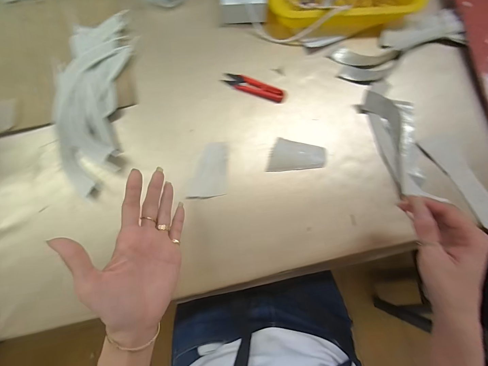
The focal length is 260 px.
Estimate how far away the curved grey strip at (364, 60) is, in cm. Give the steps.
Edge pixels: (327, 56), (396, 58)
Real span ≈ 11.5 cm
Span in pixels = sqrt((396 - 327)^2 + (58 - 56)^2) = 69 px
Depth = focal length * real span / span in pixels = 260 * 11.5 / 69 = 43.3 cm
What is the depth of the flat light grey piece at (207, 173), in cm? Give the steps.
Edge pixels: (210, 143), (210, 198)
Real span ≈ 8.3 cm
Span in pixels = 198 - 143 = 55 px
Depth = focal length * real span / span in pixels = 260 * 8.3 / 55 = 39.2 cm
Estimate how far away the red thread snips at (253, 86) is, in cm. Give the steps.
Edge pixels: (222, 79), (283, 99)
Real span ≈ 10.4 cm
Span in pixels = sqrt((283 - 222)^2 + (99 - 79)^2) = 64 px
Depth = focal length * real span / span in pixels = 260 * 10.4 / 64 = 42.2 cm
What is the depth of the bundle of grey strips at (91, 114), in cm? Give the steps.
Edge pixels: (111, 16), (89, 197)
Real span ≈ 27.3 cm
Span in pixels = sqrt((111 - 89)^2 + (197 - 16)^2) = 182 px
Depth = focal length * real span / span in pixels = 260 * 27.3 / 182 = 39.0 cm
